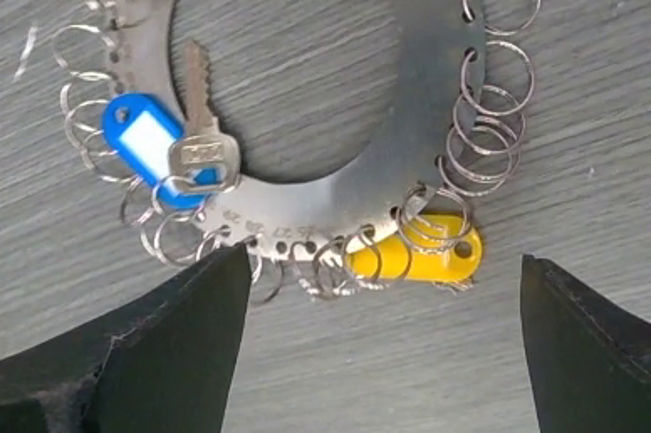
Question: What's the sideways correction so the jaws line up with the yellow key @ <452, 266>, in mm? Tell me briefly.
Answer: About 22 mm to the right.

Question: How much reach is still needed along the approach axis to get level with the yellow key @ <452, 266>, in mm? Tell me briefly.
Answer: That'd be 37 mm.

